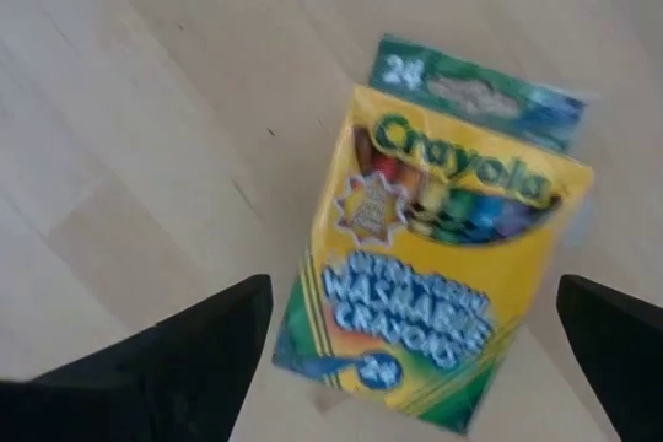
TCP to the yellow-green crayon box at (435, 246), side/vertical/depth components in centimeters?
Shift 1 centimetre to the right, 1 centimetre up and 1 centimetre forward.
